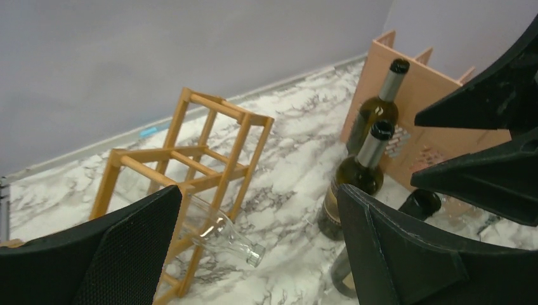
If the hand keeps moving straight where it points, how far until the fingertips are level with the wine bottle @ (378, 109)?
0.296 metres
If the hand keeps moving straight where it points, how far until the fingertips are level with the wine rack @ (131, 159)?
0.155 metres
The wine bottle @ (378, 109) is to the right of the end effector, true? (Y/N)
Y
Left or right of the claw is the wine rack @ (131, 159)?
left
